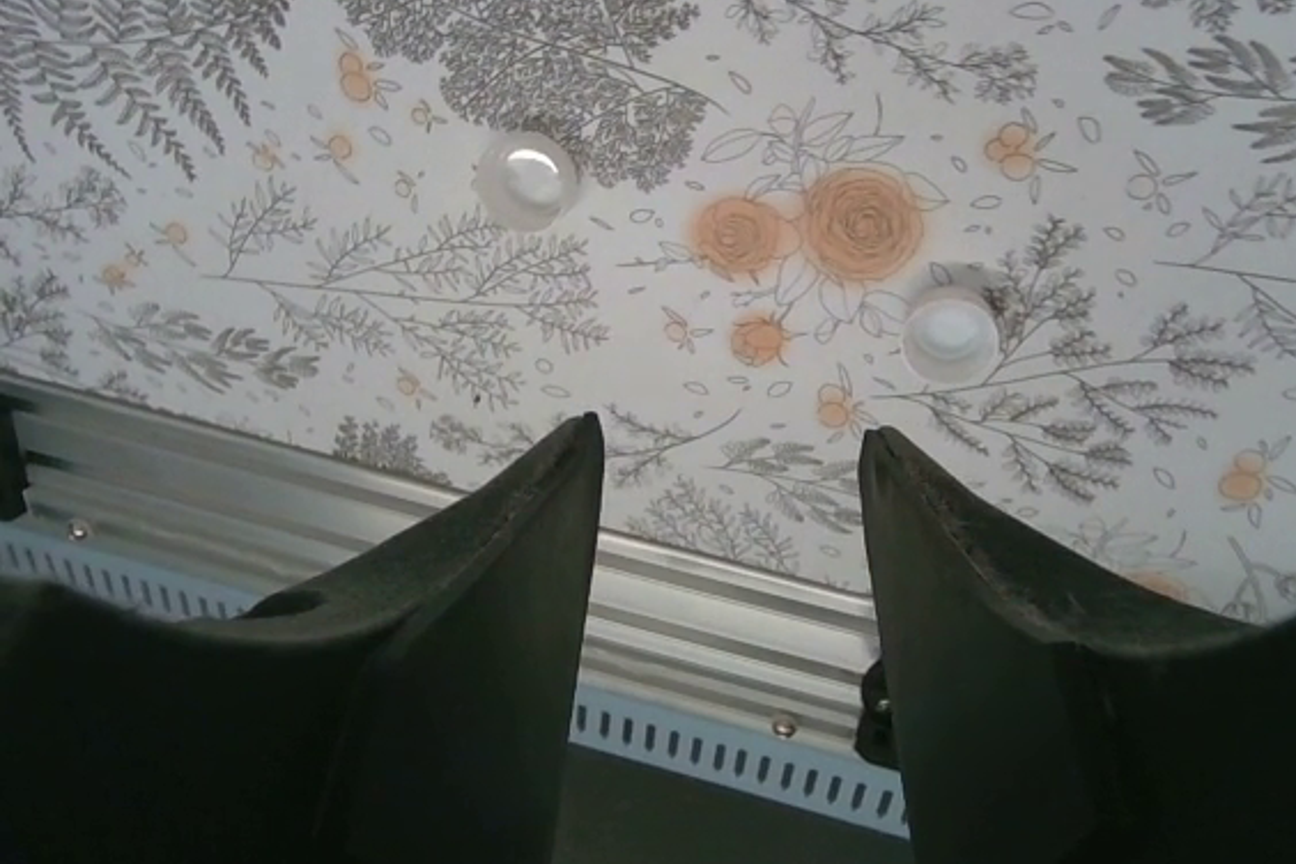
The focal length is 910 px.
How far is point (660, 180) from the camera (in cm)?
30.2
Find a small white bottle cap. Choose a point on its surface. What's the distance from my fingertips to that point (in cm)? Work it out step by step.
Where the fingertips would meet: pixel (729, 441), depth ≈ 14.9 cm
Small white bottle cap: pixel (529, 173), depth ≈ 30.9 cm
Ahead = object depth − fingertip depth = 30.9 − 14.9 = 16.0 cm
Right of the fingertips ≈ -7.0 cm
Down from the fingertips ≈ -7.1 cm
Total distance = √(ahead² + right² + down²) = √(16.0² + (-7.0)² + (-7.1)²) = 18.9 cm
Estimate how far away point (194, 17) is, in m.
0.312
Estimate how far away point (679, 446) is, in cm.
34.6
